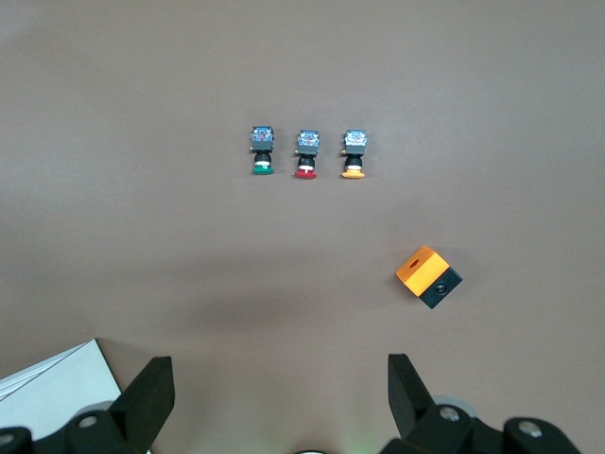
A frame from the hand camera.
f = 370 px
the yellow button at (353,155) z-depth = 0.630 m
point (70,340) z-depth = 0.712 m
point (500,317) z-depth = 0.669 m
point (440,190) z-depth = 0.646 m
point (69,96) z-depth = 0.655 m
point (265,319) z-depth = 0.690 m
